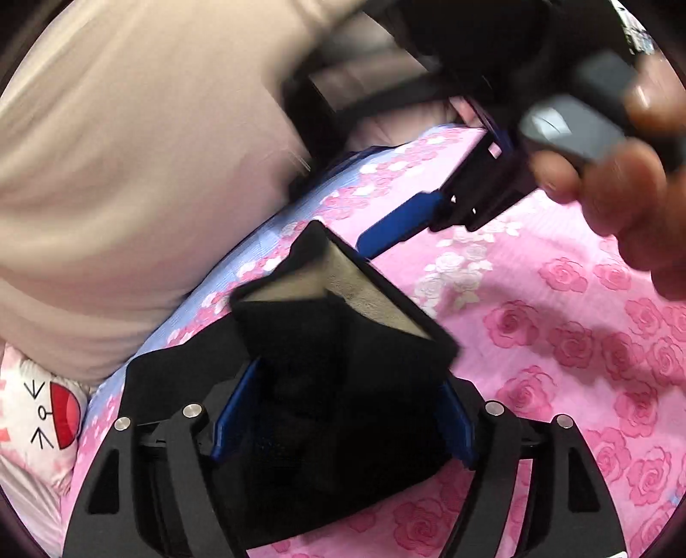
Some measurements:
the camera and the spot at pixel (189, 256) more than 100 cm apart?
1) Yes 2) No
2
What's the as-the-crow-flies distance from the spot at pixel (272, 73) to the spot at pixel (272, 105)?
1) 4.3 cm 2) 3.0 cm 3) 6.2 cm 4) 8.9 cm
3
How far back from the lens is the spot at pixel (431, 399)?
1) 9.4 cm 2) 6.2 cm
1
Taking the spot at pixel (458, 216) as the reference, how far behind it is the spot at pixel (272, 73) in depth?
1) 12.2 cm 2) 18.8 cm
2
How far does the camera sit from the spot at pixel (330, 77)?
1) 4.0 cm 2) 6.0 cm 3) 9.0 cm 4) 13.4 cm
2
